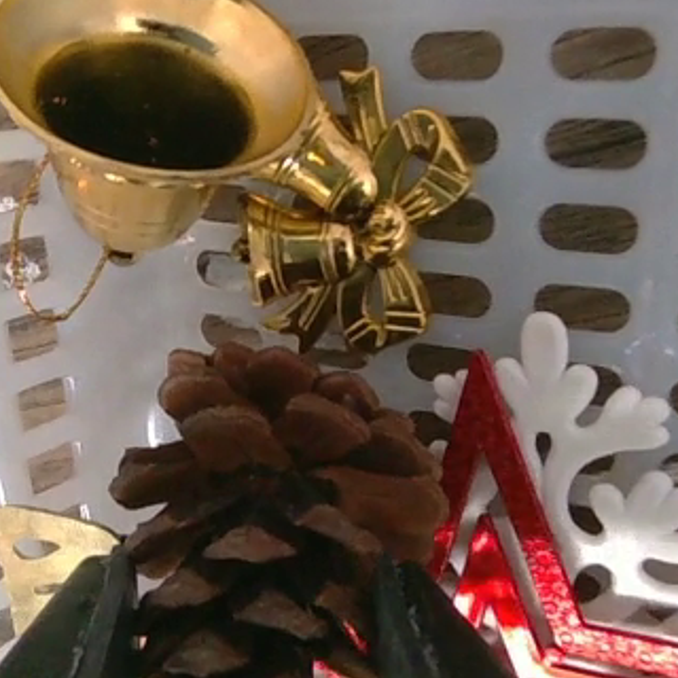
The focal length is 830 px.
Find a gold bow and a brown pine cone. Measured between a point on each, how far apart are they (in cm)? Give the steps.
Gold bow: pixel (357, 240), depth ≈ 10.3 cm
Brown pine cone: pixel (265, 534), depth ≈ 9.2 cm
Difference in the image plane ≈ 3.5 cm
Depth difference = 10.3 − 9.2 = 1.1 cm
Distance = √(difference in the image plane² + depth difference²) = √(3.5² + 1.1²) = 3.7 cm
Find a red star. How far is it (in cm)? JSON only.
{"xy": [568, 623], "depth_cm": 10.4}
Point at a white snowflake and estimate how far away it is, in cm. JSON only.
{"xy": [664, 486], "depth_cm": 9.9}
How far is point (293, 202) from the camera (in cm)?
10.7
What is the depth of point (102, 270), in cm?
11.7
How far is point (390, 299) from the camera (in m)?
0.105
